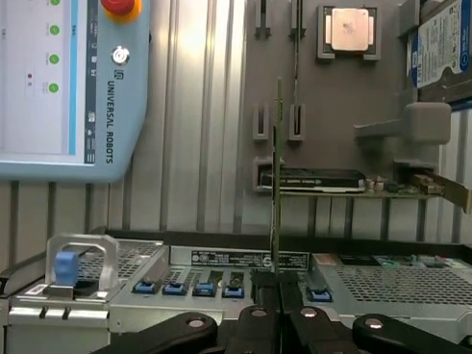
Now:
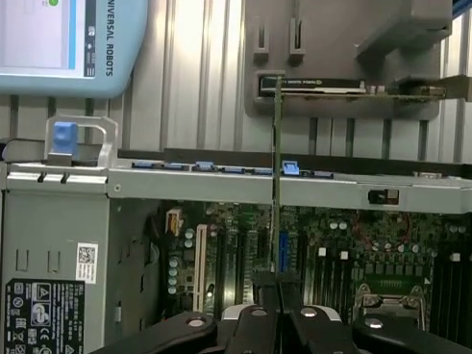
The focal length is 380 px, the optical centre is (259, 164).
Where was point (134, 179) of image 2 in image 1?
[134, 314]
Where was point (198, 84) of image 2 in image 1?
[198, 162]
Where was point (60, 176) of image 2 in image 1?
[61, 311]
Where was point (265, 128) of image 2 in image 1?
[265, 206]
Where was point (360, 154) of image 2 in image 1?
[359, 232]
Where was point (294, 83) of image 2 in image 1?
[293, 182]
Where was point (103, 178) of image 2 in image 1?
[104, 312]
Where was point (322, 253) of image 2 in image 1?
hidden
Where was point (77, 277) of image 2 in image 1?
out of view
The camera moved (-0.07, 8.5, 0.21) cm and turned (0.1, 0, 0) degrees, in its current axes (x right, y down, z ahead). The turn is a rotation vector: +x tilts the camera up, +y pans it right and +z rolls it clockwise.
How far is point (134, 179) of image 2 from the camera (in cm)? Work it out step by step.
Match in image 1: (134, 314)
Lens distortion: small
Corrected for the turn = (134, 314) rotated by (-0.1, 0, 0) degrees = (134, 315)
Parallax in y = 315 − 179 = 136 px
Pixels from centre = 315 − 164 = 151 px
Depth = (focal length × move down − pixels from centre × move ahead) ÷ parallax = (380 × 8.5 − 151 × 0.21) ÷ 136 = (3230 − 31.71) ÷ 136 = 3198.29 ÷ 136 = 23.5 cm
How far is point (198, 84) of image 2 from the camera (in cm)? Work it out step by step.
Match in image 1: (198, 162)
Lens distortion: small
Corrected for the turn = (198, 162) rotated by (-0.1, 0, 0) degrees = (198, 163)
Parallax in y = 163 − 84 = 79 px
Pixels from centre = 163 − 164 = -1 px
Depth = (focal length × move down − pixels from centre × move ahead) ÷ parallax = (380 × 8.5 − (-1) × 0.21) ÷ 79 = (3230 − (-0.21)) ÷ 79 = 3230.21 ÷ 79 = 40.9 cm
